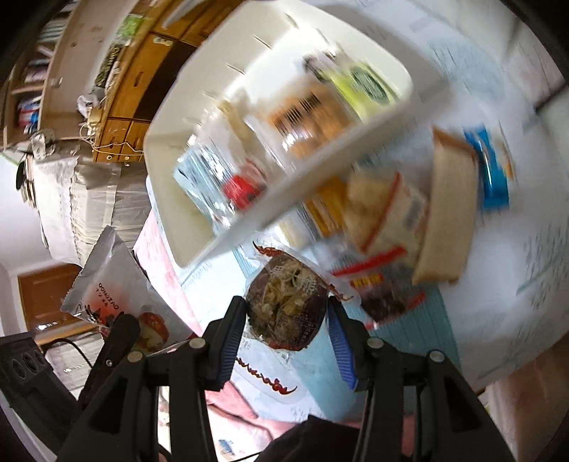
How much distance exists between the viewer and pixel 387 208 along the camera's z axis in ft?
0.501

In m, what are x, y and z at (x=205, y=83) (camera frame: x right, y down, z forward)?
(-0.115, -0.233, 0.236)

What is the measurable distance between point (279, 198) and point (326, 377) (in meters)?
0.249

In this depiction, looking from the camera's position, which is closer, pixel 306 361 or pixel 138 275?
pixel 138 275

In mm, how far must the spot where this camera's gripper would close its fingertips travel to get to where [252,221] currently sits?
90

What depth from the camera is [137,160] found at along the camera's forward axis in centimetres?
105.5

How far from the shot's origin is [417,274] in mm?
150

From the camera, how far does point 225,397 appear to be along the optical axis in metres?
0.663

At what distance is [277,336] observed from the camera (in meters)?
0.105

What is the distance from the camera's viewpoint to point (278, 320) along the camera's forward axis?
107mm

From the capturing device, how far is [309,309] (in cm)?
11.0

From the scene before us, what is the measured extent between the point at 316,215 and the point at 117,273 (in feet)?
0.654

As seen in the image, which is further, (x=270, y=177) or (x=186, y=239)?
(x=186, y=239)

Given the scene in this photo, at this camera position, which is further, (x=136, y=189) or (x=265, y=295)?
(x=136, y=189)

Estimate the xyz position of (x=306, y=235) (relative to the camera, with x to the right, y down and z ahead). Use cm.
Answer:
(2.2, -1.0, 22.3)

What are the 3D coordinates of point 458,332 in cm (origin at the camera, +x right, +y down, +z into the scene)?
(18.2, 9.3, 16.2)

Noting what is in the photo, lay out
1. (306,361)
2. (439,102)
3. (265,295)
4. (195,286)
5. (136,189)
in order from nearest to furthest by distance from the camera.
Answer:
(265,295)
(439,102)
(306,361)
(195,286)
(136,189)

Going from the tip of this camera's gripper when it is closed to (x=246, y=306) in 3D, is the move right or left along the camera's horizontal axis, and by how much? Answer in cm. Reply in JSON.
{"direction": "left", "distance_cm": 2.2}

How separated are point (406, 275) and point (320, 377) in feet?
0.659

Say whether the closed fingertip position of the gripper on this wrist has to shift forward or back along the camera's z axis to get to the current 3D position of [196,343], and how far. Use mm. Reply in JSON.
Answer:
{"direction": "back", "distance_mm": 52}

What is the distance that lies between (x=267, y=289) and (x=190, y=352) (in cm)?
5.5

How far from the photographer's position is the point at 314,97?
160mm

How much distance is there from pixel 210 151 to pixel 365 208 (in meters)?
0.187

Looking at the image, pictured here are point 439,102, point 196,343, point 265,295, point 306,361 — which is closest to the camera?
point 196,343

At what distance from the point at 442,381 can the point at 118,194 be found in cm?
160.4

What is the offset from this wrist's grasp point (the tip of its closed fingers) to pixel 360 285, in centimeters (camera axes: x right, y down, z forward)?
(6.5, -0.1, 5.1)

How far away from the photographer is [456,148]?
0.119m
